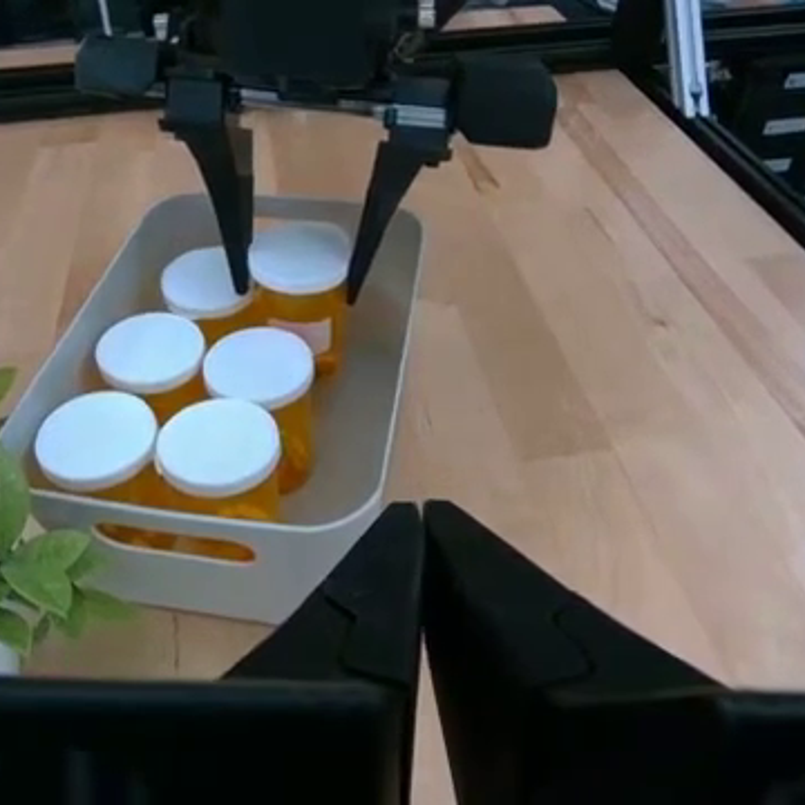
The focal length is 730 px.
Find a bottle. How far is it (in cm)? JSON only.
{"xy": [302, 249], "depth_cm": 31.9}
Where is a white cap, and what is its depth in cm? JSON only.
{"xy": [218, 446], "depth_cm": 24.6}
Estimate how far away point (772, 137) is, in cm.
68.7
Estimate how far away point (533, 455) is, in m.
0.33
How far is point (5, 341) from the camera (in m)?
0.39
